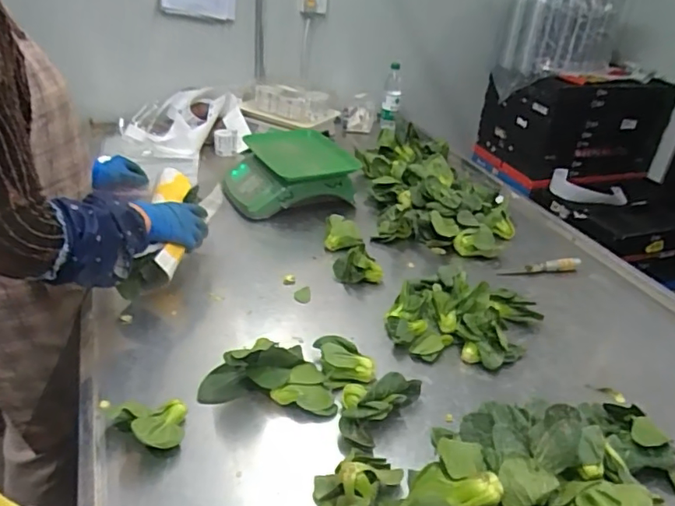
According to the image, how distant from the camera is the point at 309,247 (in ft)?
3.838

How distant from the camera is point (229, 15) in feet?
5.014

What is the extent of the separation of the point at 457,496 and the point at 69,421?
74.0 centimetres

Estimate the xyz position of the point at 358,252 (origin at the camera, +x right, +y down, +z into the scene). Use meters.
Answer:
(0.040, -0.001, 1.014)

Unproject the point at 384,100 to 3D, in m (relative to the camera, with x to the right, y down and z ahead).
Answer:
(0.162, -0.517, 1.820)

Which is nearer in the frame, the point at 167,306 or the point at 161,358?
the point at 161,358

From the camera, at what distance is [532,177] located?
2014mm

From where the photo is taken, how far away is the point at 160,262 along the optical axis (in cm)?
89.5

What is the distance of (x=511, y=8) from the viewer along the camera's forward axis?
6.442 feet

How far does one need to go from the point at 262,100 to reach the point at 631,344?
3.728ft

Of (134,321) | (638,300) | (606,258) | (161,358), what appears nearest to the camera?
(161,358)

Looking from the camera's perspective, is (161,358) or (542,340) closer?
(161,358)

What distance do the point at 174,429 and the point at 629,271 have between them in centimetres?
97.1

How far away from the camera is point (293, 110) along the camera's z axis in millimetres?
1548

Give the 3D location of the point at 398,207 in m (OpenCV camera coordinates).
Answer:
(0.143, -0.108, 1.263)

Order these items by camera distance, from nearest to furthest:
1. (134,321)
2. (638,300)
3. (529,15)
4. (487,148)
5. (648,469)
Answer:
(648,469) < (134,321) < (638,300) < (529,15) < (487,148)

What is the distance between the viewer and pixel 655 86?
1965 millimetres

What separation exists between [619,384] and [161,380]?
71.6cm

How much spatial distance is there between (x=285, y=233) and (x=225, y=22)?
0.718 m

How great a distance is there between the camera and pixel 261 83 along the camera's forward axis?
159.0 cm

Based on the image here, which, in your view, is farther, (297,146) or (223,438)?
(297,146)

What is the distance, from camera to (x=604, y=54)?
6.565ft

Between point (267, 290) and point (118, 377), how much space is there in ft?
1.018
